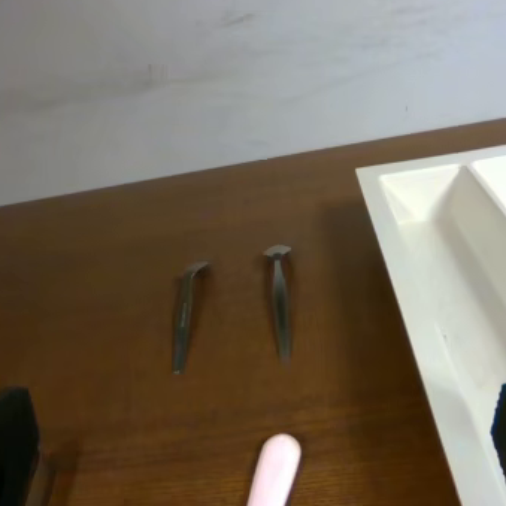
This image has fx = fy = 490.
Input: To avoid the grey utensil near column 182, row 327, does the gripper go right or left?
Output: right
Input: Is the straight-line distance between the gripper's fingertips and the pink-handled utensil near column 278, row 461 at most 3 in?
Output: no
Input: As the frame is displayed, does the grey utensil near column 182, row 327 sit down or up from the pink-handled utensil near column 278, row 461?
Output: up
Input: Would a 5 in forward shift leave the gripper's fingertips short of the grey utensil near column 182, row 327?
Output: yes
